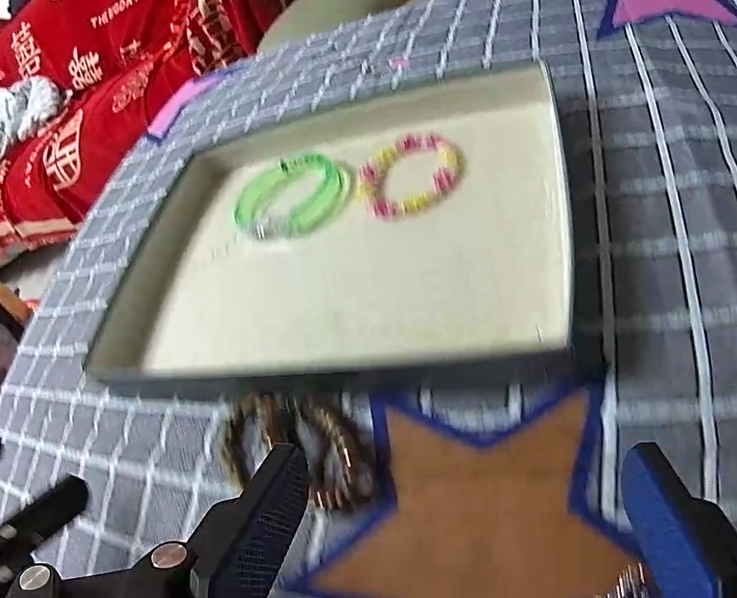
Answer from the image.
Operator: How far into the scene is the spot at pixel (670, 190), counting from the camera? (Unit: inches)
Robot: ~8.9 in
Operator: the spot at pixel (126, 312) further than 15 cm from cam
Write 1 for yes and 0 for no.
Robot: 1
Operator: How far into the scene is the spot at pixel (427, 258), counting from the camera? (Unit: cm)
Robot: ~26.3 cm
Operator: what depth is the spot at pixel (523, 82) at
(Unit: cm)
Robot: ~29.8 cm
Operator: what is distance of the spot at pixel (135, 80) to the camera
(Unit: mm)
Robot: ~1221 mm
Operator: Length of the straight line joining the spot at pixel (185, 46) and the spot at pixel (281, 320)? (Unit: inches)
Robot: ~45.1 in
